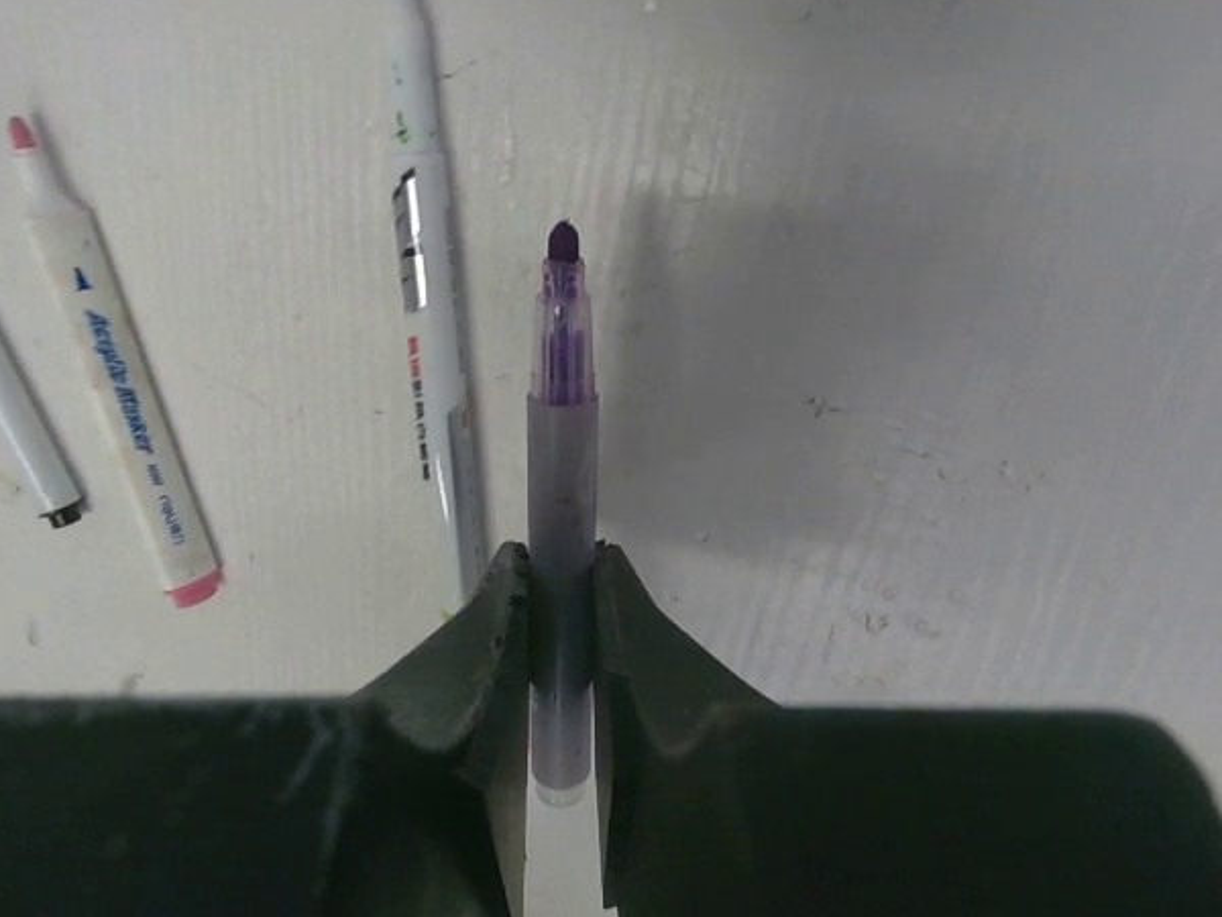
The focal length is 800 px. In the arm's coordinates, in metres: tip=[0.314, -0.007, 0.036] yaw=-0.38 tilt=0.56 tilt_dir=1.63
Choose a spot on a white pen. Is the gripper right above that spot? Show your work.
White pen: pixel (62, 225)
Going straight down, the gripper lands at: (588, 521)
Error right in the image ≈ -0.111 m
Error up in the image ≈ 0.058 m
Image right, in the arm's axes = (cos(yaw), sin(yaw)) = (cos(-0.38), sin(-0.38)) = (0.929, -0.371)
Image up, in the arm's axes = (-sin(yaw), cos(yaw)) = (0.371, 0.929)
Move = error right × image right + error up × image up = -0.111 × (0.929, -0.371) + 0.058 × (0.371, 0.929) = (-0.082, 0.095) m
New position = tip + move = (0.314, -0.007) + (-0.082, 0.095) = (0.232, 0.088) m
Length of the move = √((-0.082)² + 0.095²) = 0.125 m
Lined up (within 0.02 m)? 0.125 ≥ 0.02, so no
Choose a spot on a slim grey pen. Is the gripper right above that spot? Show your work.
Slim grey pen: pixel (559, 408)
Going straight down, the gripper lands at: (588, 521)
Error right in the image ≈ 0.004 m
Error up in the image ≈ 0.036 m
Image right, in the arm's axes = (cos(yaw), sin(yaw)) = (cos(-0.38), sin(-0.38)) = (0.929, -0.371)
Image up, in the arm's axes = (-sin(yaw), cos(yaw)) = (0.371, 0.929)
Move = error right × image right + error up × image up = 0.004 × (0.929, -0.371) + 0.036 × (0.371, 0.929) = (0.017, 0.032) m
New position = tip + move = (0.314, -0.007) + (0.017, 0.032) = (0.331, 0.025) m
Length of the move = √(0.017² + 0.032²) = 0.036 m
Lined up (within 0.02 m)? 0.036 ≥ 0.02, so no
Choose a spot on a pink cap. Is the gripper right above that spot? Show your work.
Pink cap: pixel (196, 591)
Going straight down, the gripper lands at: (588, 521)
Error right in the image ≈ -0.096 m
Error up in the image ≈ -0.027 m
Image right, in the arm's axes = (cos(yaw), sin(yaw)) = (cos(-0.38), sin(-0.38)) = (0.929, -0.371)
Image up, in the arm's axes = (-sin(yaw), cos(yaw)) = (0.371, 0.929)
Move = error right × image right + error up × image up = -0.096 × (0.929, -0.371) + (-0.027) × (0.371, 0.929) = (-0.099, 0.011) m
New position = tip + move = (0.314, -0.007) + (-0.099, 0.011) = (0.215, 0.004) m
Length of the move = √((-0.099)² + 0.011²) = 0.100 m
Lined up (within 0.02 m)? 0.100 ≥ 0.02, so no
